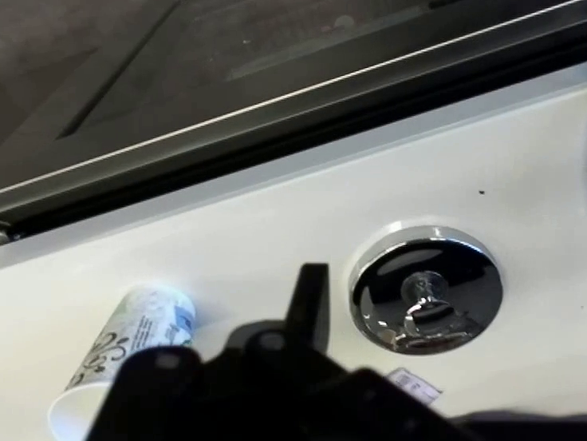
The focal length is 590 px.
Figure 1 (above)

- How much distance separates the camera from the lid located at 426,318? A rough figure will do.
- About 47 centimetres.
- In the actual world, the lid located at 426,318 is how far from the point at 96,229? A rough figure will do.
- approx 27 centimetres
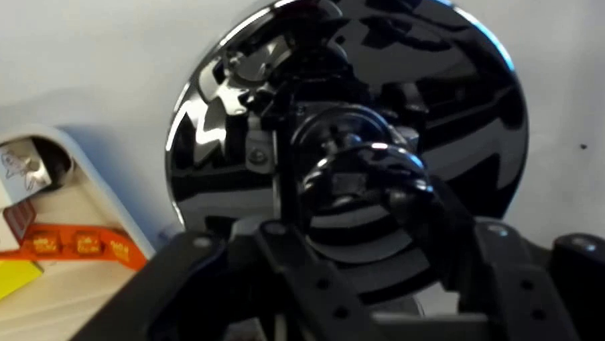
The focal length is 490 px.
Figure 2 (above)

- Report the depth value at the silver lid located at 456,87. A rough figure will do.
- 17 centimetres or so.
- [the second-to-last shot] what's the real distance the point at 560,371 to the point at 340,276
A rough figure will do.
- Roughly 24 centimetres.
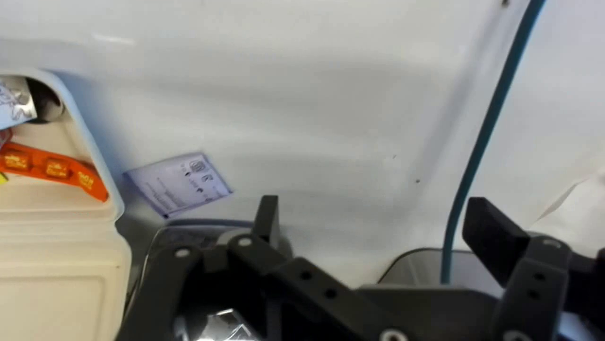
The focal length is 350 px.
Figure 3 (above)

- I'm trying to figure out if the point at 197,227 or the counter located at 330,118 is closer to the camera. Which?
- The counter located at 330,118 is closer to the camera.
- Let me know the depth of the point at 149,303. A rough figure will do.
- 9 centimetres or so.
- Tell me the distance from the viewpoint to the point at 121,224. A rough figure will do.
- Looks like 35 centimetres.
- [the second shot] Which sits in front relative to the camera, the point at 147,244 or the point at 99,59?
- The point at 99,59, it seems.
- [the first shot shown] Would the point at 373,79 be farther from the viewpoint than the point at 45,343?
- no
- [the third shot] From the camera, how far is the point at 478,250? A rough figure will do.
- 15 centimetres or so.
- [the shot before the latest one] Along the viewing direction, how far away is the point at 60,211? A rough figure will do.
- 31 centimetres or so.
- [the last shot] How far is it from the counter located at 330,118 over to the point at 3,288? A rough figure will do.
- Best guess: 34 centimetres.
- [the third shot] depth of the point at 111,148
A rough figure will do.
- Estimated at 29 centimetres.
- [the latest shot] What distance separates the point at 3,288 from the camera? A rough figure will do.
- Close to 32 centimetres.
